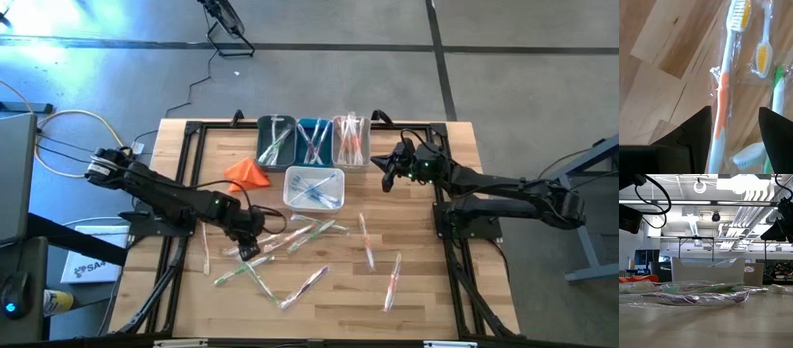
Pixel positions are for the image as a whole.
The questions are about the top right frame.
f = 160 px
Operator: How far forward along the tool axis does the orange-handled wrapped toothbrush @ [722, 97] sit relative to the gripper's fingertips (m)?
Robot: 0.034
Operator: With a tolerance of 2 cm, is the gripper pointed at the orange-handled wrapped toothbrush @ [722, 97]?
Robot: yes
